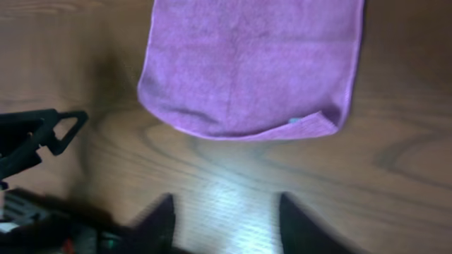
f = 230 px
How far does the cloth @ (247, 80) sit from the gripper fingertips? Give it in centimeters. 22.7 centimeters
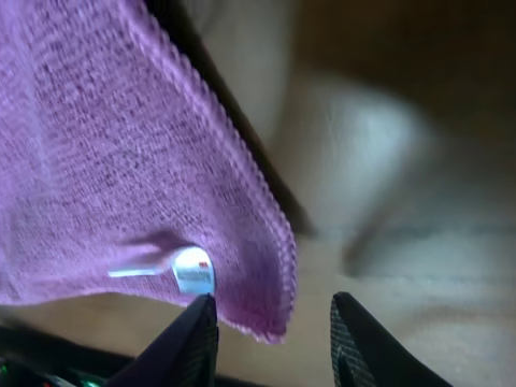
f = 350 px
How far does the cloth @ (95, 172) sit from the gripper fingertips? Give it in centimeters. 6.5 centimeters
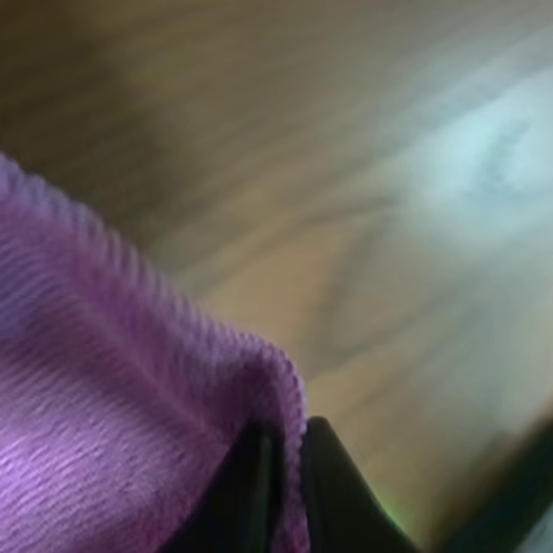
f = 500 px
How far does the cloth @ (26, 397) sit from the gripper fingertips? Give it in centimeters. 5.5 centimeters
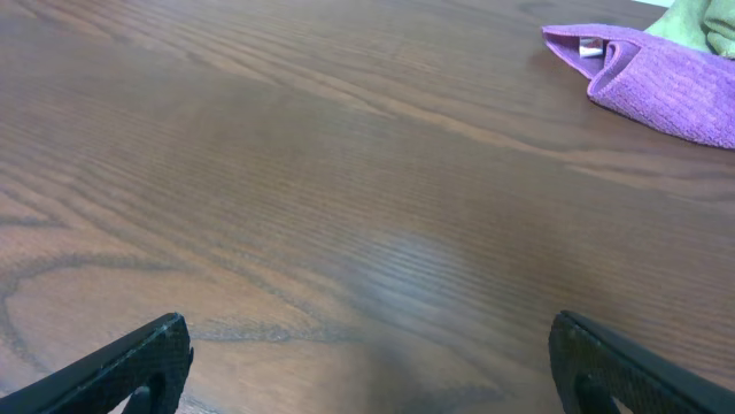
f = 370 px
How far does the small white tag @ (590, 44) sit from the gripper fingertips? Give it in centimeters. 39.2 centimeters
